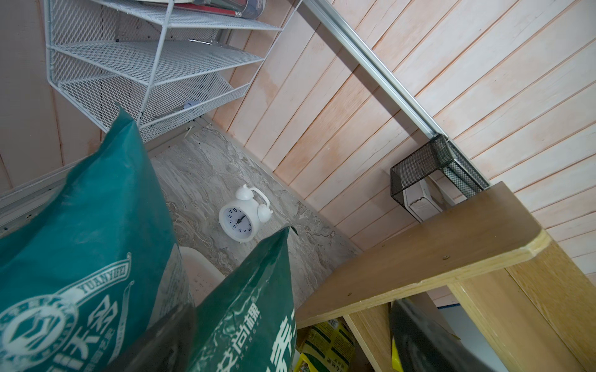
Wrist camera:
Prompt: need to line the fingers up with the white alarm clock near (243, 219), which way, left or right? Answer in JSON.
Response: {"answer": "left"}

Prompt: What's the along-axis gap between the gripper tips and the white alarm clock near (243, 219)? (in inches) Answer in JSON.
Response: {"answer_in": 11.4}

Prompt: Where is the big green soil bag near (81, 257) relative to my fingertips, in my own frame? (in inches) Answer in JSON. Use signs: + is right and up and forward.
Response: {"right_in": -4.2, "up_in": 0.4, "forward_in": 0.7}

